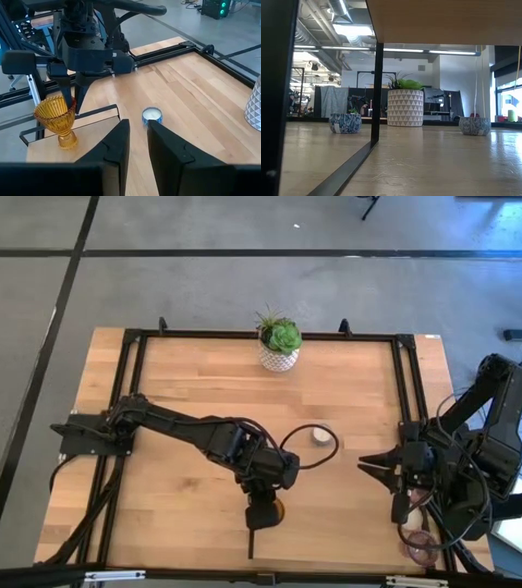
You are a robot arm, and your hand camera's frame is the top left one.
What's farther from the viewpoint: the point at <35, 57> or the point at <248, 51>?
The point at <248, 51>
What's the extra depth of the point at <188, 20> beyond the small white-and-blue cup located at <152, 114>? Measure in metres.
About 2.98 m
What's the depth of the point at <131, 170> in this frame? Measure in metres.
About 0.45 m
